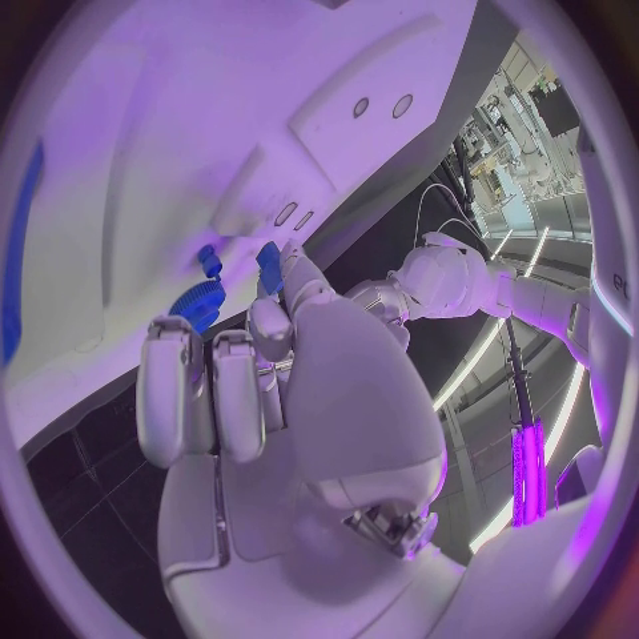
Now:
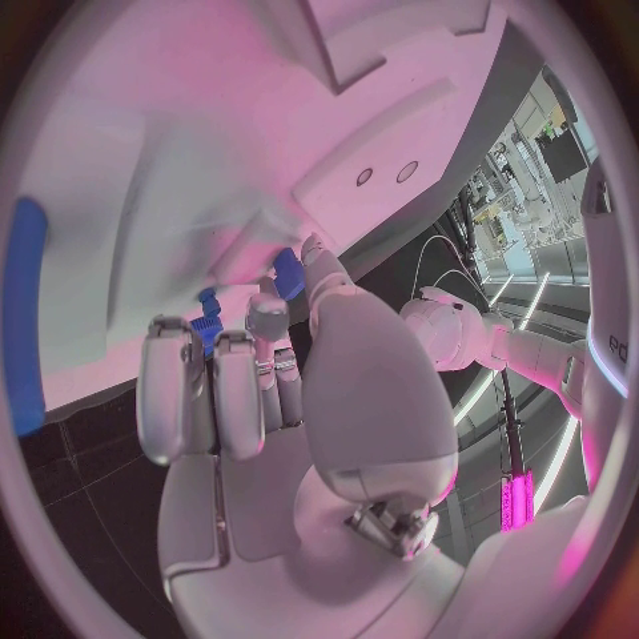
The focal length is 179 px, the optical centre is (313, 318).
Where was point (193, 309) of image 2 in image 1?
[193, 273]
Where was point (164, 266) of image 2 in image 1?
[159, 220]
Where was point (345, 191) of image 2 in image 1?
[343, 122]
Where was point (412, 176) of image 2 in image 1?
[407, 111]
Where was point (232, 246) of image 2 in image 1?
[230, 191]
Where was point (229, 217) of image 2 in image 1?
[226, 155]
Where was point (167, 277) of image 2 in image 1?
[163, 233]
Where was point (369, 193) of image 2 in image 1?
[366, 127]
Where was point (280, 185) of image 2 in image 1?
[276, 117]
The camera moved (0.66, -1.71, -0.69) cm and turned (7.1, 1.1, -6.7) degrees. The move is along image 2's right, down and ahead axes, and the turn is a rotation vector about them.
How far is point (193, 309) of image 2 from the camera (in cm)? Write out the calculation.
Same point in image 1: (193, 273)
Lens distortion: too large to triangulate
Depth by eye ≈ 12.9 cm
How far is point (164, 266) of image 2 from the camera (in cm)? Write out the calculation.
Same point in image 1: (159, 220)
Lens distortion: too large to triangulate
Depth by eye ≈ 7.3 cm
